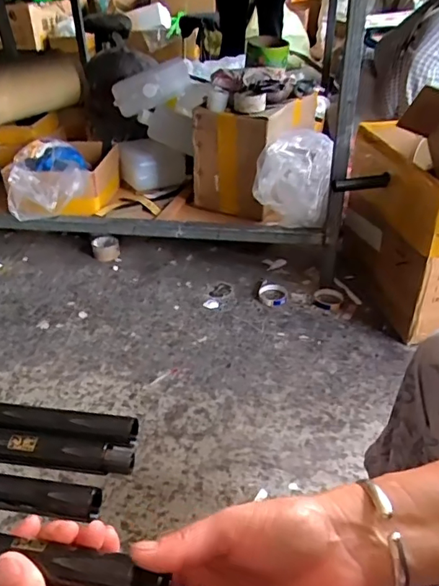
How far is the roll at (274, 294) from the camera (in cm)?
140.4
